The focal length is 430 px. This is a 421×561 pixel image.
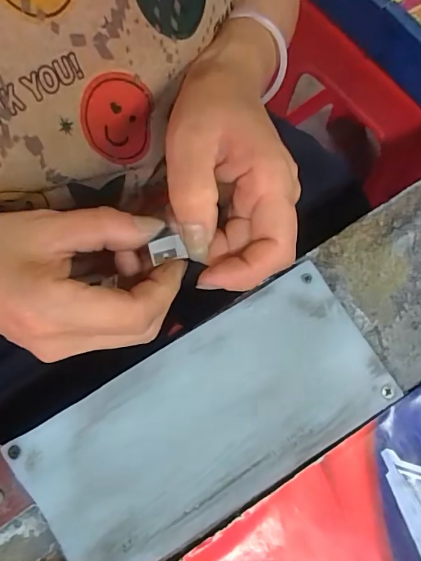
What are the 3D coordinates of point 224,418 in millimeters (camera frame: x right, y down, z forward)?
(7, 76, 230)

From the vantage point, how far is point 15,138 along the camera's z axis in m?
0.234

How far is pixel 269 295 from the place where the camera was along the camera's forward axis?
0.840ft

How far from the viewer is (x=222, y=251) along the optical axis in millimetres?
226

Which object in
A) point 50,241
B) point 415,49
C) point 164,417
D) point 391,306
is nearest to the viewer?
point 50,241

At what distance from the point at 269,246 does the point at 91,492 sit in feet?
0.510

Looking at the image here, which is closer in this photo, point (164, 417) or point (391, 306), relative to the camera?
point (164, 417)

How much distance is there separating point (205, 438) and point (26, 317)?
11.1 centimetres

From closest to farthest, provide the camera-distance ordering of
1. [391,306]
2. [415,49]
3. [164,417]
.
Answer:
1. [164,417]
2. [391,306]
3. [415,49]

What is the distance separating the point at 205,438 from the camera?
227 mm

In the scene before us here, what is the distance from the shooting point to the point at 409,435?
9.19 inches

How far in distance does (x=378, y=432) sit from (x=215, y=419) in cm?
9.1

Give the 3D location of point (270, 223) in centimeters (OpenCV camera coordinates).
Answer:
(2.7, -2.5, 20.2)

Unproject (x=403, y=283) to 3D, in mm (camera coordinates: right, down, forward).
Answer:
(118, 3, 268)

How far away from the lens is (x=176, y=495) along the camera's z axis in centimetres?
21.6

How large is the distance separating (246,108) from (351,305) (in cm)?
12.7

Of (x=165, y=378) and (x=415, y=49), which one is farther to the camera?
(x=415, y=49)

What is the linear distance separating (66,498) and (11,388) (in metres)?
0.138

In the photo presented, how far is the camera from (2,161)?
0.770 feet

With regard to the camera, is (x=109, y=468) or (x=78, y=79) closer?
(x=109, y=468)

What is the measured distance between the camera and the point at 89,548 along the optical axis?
0.206 m

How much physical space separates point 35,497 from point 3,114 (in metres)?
0.197

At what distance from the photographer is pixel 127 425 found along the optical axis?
229 millimetres
